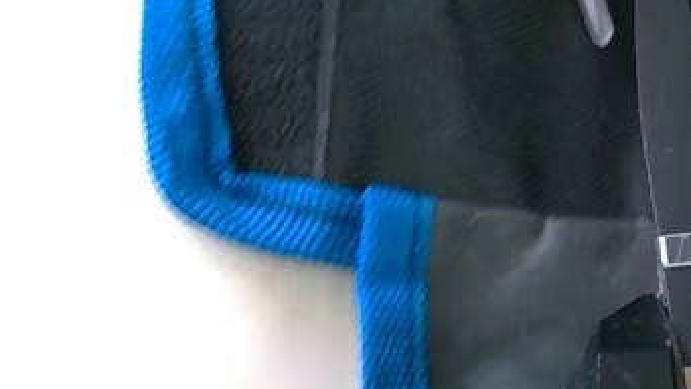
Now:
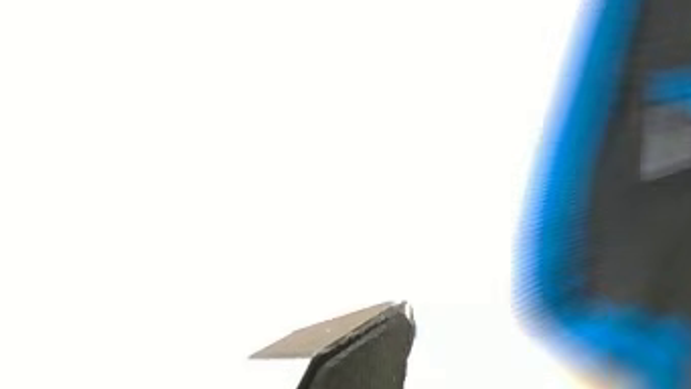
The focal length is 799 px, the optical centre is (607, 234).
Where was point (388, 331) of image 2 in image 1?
on the gripper
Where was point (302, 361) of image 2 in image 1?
on the gripper
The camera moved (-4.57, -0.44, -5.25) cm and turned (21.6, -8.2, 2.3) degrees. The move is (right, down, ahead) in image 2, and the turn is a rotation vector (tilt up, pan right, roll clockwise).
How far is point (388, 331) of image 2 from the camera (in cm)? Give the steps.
In image 1: it moves with the camera, so can't triangulate
Depth ≈ 9.4 cm
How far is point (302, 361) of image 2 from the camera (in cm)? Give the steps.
In image 1: it moves with the camera, so can't triangulate
Depth ≈ 7.5 cm
